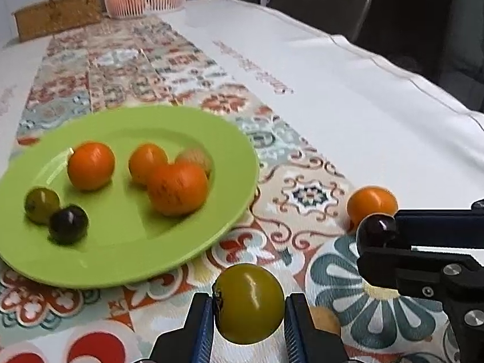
Q1. A vertical partition drawn in the image halfway between the yellow-green tomato at [247, 291] and the dark purple fruit at [69, 224] splits the picture in two. Which part holds the yellow-green tomato at [247, 291]: left or right?
A1. Right

Q2. If y coordinates were measured upward from the bottom edge of the photo, which of the dark purple fruit at [69, 224] or the yellow-green tomato at [247, 291] would have the larger y?
A2. The dark purple fruit

Q3. Would it be a mistake to say the dark purple fruit at [69, 224] is farther from the camera than the yellow-green tomato at [247, 291]?
A3. No

Q4. Split the photo with one vertical cut so the yellow-green tomato at [247, 291] and the orange at [91, 164] land in different parts: is the orange at [91, 164] in the right or left part?
A4. Left

Q5. If the green plate at [130, 244] is the target, which direction of camera turn would worsen the aim, left or right?
A5. Right

